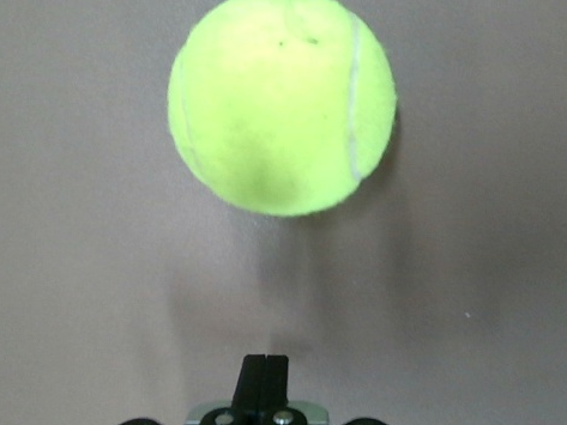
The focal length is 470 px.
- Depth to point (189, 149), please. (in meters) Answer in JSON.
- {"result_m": 0.140}
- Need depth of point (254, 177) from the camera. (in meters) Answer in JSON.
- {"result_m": 0.139}
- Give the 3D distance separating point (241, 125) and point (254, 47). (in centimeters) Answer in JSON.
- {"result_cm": 2.2}
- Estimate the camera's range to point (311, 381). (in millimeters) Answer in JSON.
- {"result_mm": 192}
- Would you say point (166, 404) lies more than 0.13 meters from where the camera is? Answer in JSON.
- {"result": true}
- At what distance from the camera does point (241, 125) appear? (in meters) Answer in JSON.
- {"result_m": 0.131}
